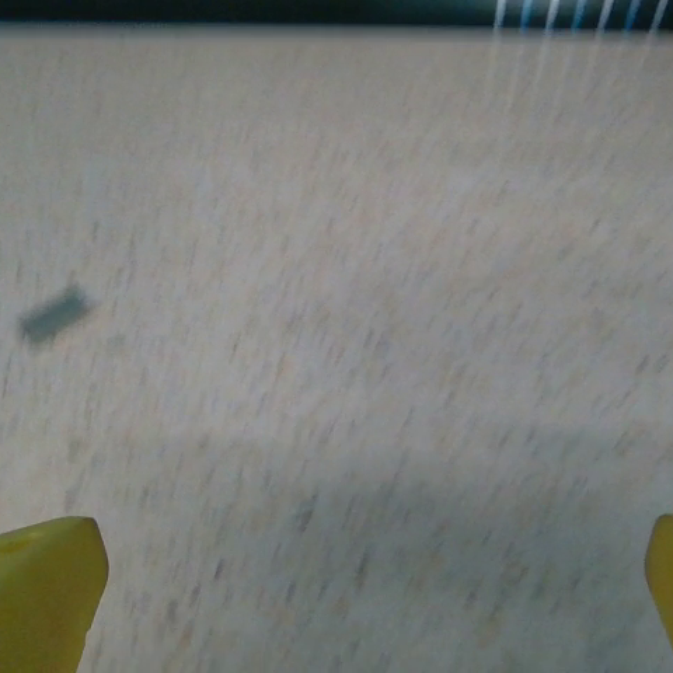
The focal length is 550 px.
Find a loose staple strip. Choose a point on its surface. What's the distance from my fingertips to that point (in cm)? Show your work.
Where the fingertips would meet: at (373, 546), depth ~ 9.3 cm
Loose staple strip: at (56, 313), depth ~ 21.8 cm
Ahead = object depth - fingertip depth = 21.8 - 9.3 = 12.5 cm
Right of the fingertips ~ -12.5 cm
Down from the fingertips ~ -4.6 cm
Straight-line distance = sqrt(ahead**2 + right**2 + down**2) = sqrt(12.5**2 + (-12.5)**2 + (-4.6)**2) = 18.3 cm
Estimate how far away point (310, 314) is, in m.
0.215
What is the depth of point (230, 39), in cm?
37.7
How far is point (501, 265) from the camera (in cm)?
23.1
